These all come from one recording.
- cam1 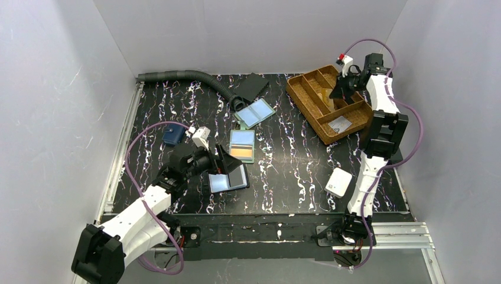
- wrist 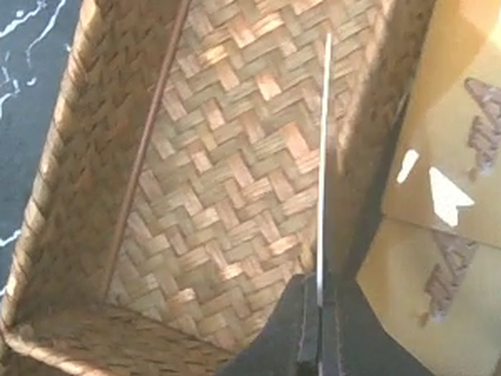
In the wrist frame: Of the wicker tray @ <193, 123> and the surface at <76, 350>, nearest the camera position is the surface at <76, 350>.
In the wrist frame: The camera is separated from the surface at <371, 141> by 21.9 cm.
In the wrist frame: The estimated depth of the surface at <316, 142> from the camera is 25.1 cm.
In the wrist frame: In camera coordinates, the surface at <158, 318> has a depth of 26.9 cm.
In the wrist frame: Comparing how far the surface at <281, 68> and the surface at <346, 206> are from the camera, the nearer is the surface at <346, 206>.
